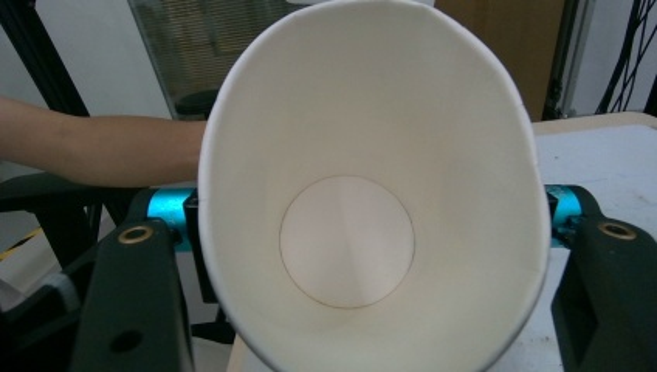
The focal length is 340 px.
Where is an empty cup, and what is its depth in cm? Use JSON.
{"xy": [349, 239], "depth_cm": 11.4}
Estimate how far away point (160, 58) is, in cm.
212.3
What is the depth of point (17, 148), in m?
0.347
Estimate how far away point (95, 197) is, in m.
0.431
